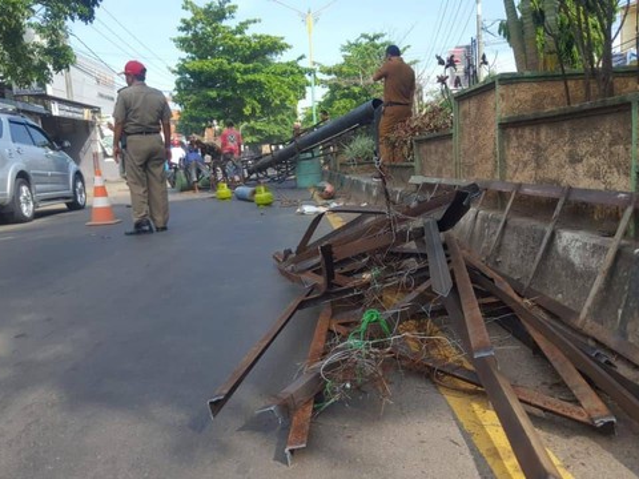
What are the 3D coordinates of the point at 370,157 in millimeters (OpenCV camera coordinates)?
(1093, -1745, 13055)

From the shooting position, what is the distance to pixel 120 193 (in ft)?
69.1

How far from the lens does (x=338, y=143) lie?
14.6m

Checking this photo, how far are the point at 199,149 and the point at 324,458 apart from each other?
16.9 metres

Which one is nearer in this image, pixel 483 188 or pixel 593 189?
pixel 593 189

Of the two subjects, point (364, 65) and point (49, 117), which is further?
point (364, 65)

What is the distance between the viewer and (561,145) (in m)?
4.47

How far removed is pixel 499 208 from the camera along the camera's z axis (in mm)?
5535

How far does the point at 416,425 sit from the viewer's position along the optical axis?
2.66 m

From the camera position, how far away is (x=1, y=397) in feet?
10.3

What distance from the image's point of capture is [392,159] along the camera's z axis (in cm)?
1063

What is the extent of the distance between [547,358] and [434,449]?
83 centimetres

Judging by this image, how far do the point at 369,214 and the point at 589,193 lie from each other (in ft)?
5.06

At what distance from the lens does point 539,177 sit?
484 centimetres

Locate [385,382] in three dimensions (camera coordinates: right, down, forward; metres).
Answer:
(0.32, 0.70, 3.02)

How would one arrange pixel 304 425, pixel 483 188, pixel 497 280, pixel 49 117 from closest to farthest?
pixel 304 425 → pixel 497 280 → pixel 483 188 → pixel 49 117

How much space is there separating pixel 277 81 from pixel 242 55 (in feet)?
7.66

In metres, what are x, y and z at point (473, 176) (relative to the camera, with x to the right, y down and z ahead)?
(1.58, -0.65, 6.28)

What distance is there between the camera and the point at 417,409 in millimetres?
2820

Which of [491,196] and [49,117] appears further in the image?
[49,117]

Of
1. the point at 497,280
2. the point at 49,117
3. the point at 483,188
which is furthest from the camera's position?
the point at 49,117

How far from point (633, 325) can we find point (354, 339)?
1.43 metres

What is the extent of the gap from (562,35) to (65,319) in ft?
18.8
